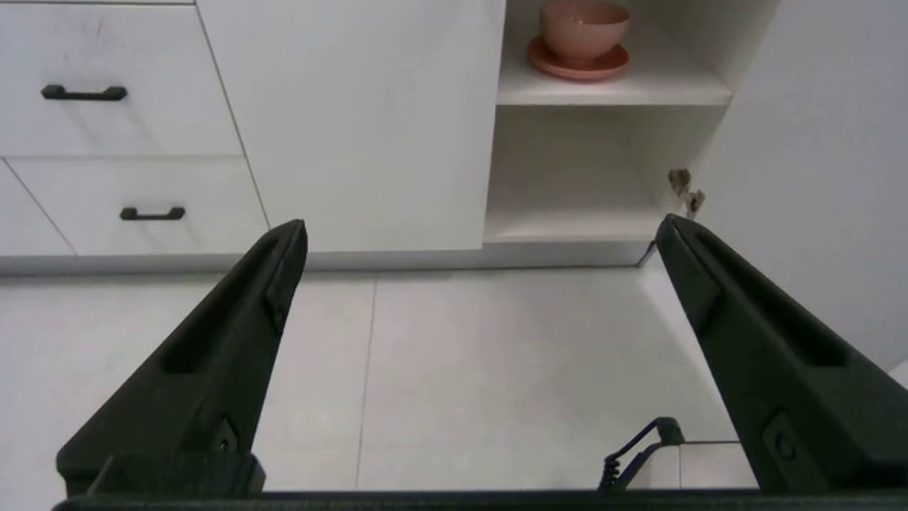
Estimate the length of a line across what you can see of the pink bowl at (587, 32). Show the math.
Real size: about 13.3 cm
Edge pixels: (541, 32), (626, 32)
Apparent size = 626 - 541 = 85 px
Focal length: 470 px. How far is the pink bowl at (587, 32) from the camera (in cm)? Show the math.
Depth = focal length * real size / apparent size = 470 * 13.3 / 85 = 73.5 cm
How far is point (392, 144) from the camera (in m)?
0.73
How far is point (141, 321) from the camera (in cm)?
89.0
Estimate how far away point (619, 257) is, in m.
1.01
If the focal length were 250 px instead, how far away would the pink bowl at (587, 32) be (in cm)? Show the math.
Depth = focal length * real size / apparent size = 250 * 13.3 / 85 = 39.1 cm
